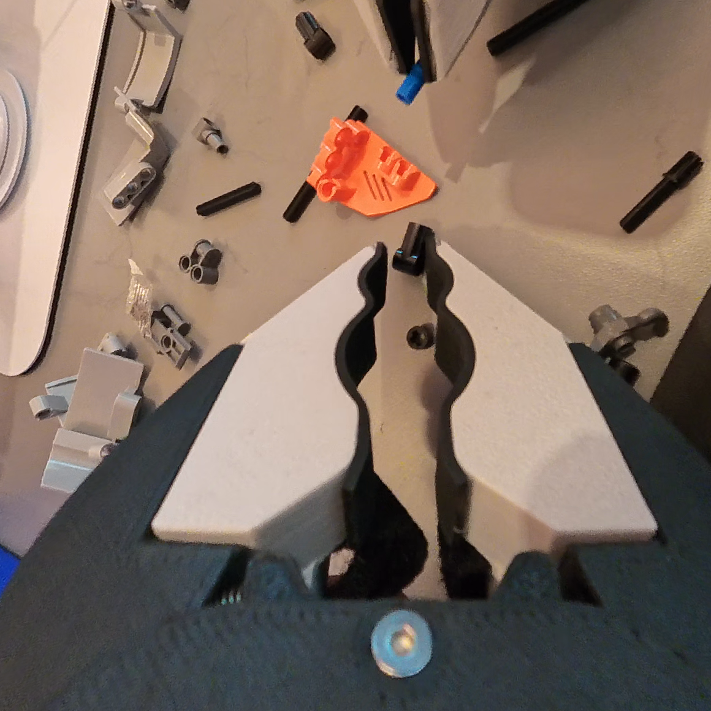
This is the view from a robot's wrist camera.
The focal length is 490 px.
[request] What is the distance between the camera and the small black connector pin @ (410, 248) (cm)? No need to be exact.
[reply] 15 cm.
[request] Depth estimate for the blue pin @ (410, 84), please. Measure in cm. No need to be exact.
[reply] 11 cm.
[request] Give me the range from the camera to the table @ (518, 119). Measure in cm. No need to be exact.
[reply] 13 cm.
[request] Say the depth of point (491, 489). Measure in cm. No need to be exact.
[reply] 7 cm.
